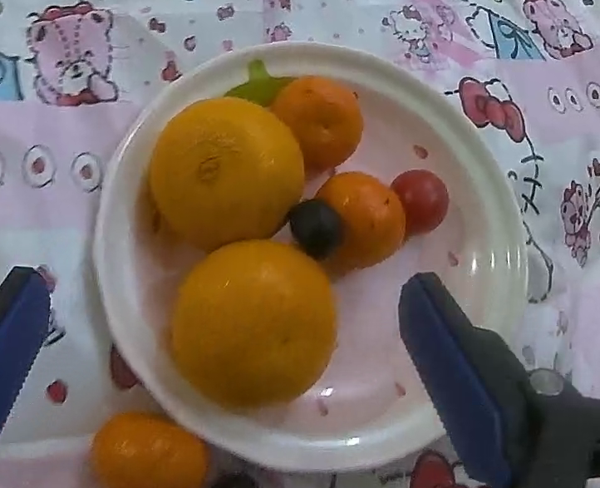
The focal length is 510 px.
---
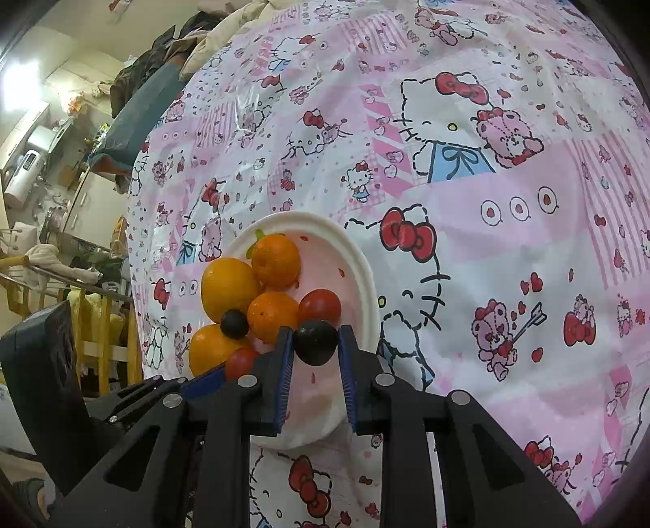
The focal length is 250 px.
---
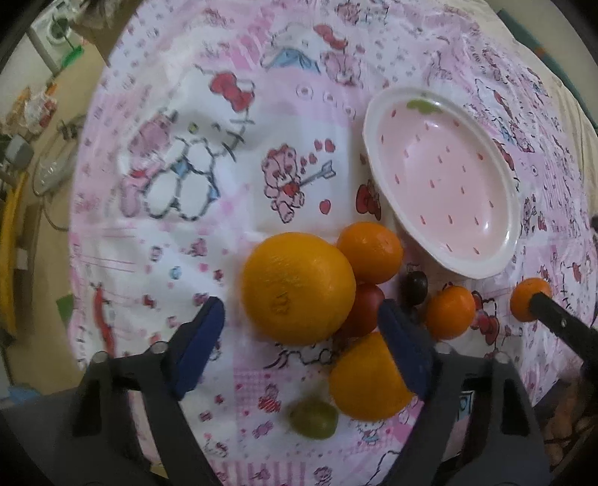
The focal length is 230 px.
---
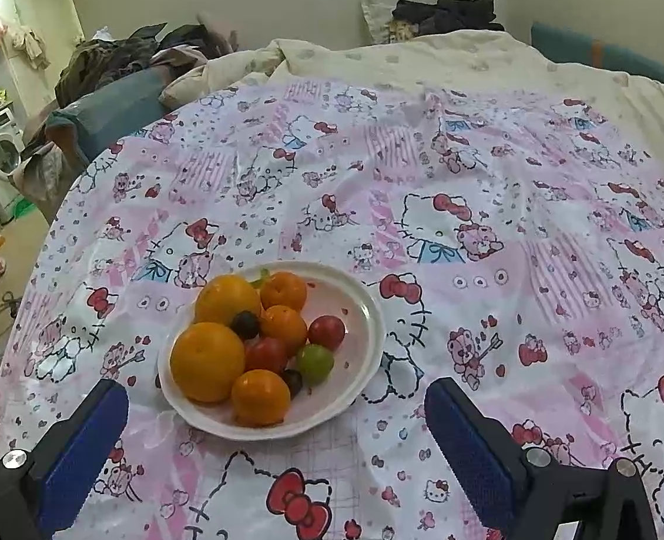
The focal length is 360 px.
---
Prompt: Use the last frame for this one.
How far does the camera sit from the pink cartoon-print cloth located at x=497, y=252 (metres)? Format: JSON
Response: {"answer_m": 0.355}

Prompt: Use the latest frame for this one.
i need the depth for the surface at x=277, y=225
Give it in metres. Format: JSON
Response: {"answer_m": 0.429}

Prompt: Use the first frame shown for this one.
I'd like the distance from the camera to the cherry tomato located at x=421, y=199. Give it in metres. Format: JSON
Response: {"answer_m": 0.237}

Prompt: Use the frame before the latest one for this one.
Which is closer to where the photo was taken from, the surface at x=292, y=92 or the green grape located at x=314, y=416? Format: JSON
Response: {"answer": "green grape located at x=314, y=416"}

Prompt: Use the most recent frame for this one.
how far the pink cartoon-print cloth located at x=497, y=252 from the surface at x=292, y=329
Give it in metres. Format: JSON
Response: {"answer_m": 0.227}

